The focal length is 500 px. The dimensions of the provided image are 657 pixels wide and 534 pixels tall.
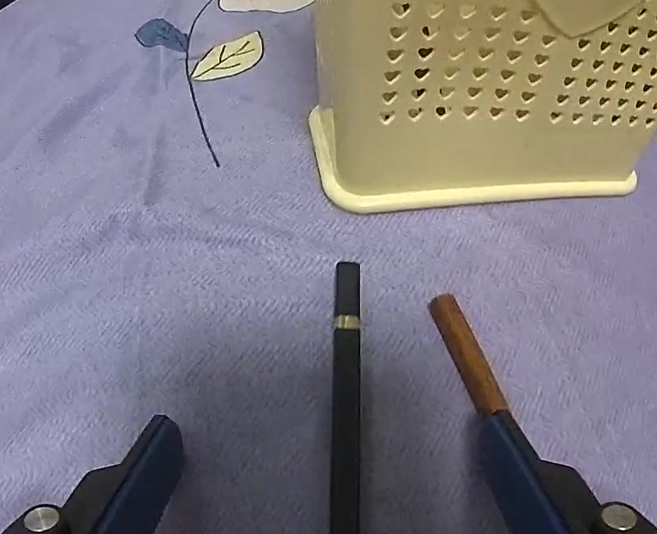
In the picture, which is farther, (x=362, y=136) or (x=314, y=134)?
(x=314, y=134)

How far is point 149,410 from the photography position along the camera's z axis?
0.123 meters

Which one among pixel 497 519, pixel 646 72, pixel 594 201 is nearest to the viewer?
pixel 497 519

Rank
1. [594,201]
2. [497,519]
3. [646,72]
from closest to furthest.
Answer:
1. [497,519]
2. [646,72]
3. [594,201]

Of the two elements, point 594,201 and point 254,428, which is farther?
point 594,201

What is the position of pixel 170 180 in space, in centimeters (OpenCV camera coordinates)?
(-5.8, -3.2, 17.3)

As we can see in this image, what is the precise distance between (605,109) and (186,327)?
15.2 cm

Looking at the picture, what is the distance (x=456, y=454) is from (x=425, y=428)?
1.1 cm

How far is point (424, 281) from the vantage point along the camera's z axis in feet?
0.491

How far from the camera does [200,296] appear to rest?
0.145 meters

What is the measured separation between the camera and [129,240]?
0.157m

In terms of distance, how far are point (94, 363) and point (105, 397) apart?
0.039ft

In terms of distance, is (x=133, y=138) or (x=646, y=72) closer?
(x=646, y=72)

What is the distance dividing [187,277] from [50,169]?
0.294 feet

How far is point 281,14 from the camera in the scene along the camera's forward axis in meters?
0.256

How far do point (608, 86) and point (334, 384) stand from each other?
0.419 feet

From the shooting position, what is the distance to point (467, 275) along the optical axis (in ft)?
0.497

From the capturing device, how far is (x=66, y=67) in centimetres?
22.8

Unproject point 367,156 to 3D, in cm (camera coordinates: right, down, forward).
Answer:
(1.2, -3.4, 15.1)

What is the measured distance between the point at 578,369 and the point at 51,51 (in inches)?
12.14

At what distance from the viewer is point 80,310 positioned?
0.141 metres

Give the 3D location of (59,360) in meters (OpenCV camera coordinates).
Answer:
(-0.081, 0.027, 0.130)

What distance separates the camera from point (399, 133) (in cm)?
14.4
